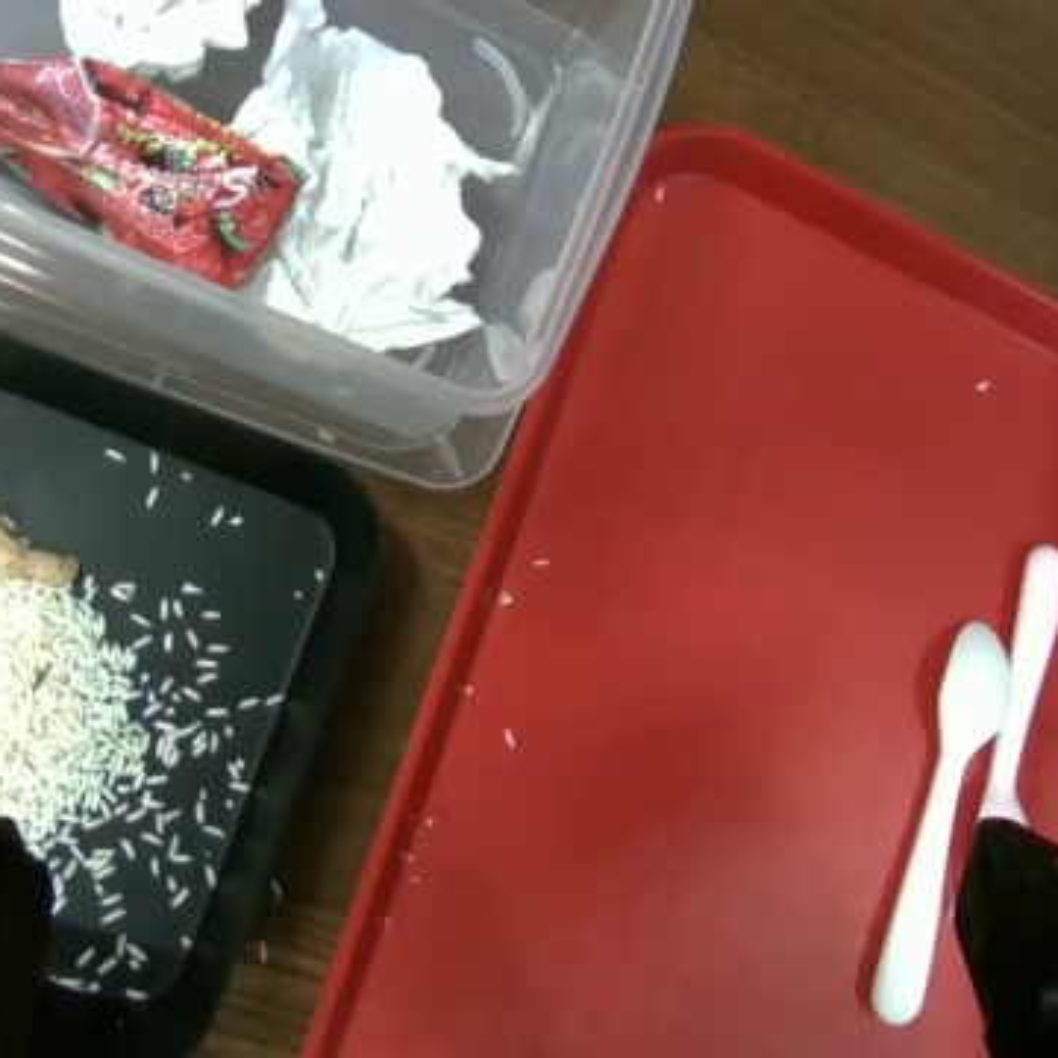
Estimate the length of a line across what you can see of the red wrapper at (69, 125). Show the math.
Real size ≈ 4.6 cm
Edges: (35, 187), (104, 63)
Size in the image = sqrt((104 - 35)^2 + (187 - 63)^2) = 142 px
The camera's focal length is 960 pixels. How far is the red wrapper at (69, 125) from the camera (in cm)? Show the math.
Distance from the camera = focal length * real size / size in the image = 960 * 4.6 / 142 = 31.1 cm
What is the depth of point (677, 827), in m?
0.347
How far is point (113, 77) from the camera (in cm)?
29.9
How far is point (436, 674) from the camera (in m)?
0.317
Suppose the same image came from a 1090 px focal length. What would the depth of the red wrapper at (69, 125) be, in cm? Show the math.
Distance from the camera = focal length * real size / size in the image = 1090 * 4.6 / 142 = 35.3 cm
